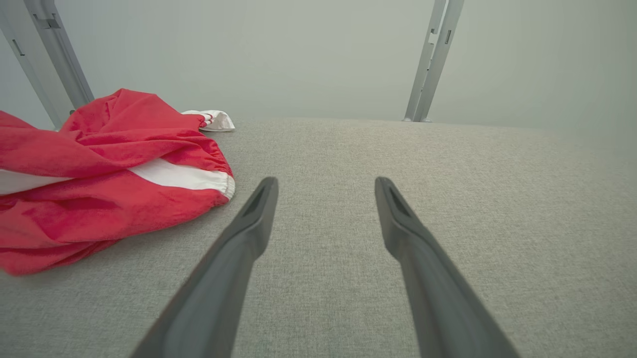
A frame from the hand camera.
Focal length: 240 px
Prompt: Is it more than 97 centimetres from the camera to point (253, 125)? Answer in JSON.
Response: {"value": false}

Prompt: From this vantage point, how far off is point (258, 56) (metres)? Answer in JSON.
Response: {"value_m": 0.67}

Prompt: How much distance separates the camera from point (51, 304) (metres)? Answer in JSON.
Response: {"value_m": 0.17}

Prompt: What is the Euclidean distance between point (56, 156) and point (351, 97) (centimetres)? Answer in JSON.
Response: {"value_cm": 68}

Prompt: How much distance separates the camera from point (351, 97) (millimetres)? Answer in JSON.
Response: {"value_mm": 748}

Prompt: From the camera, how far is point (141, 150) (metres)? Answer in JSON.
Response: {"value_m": 0.21}

